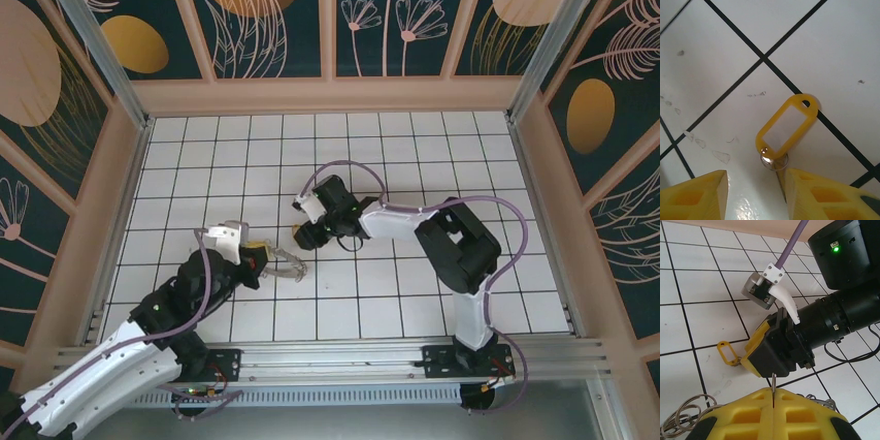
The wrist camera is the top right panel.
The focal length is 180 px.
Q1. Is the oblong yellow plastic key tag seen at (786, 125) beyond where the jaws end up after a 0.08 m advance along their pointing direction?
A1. No.

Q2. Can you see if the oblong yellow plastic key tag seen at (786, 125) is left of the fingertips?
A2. No.

